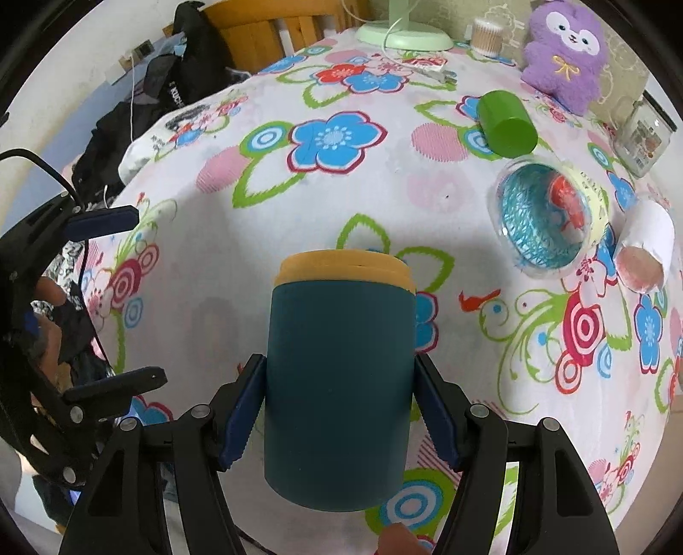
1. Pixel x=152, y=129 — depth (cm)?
Depth: 39 cm.
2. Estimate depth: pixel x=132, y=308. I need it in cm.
Estimated at 17 cm.
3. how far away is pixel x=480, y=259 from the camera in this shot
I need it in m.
It's about 0.15 m away.
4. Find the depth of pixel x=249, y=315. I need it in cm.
Roughly 16 cm from the viewpoint.
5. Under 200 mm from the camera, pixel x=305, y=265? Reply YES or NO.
YES
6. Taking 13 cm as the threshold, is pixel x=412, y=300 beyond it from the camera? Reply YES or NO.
NO
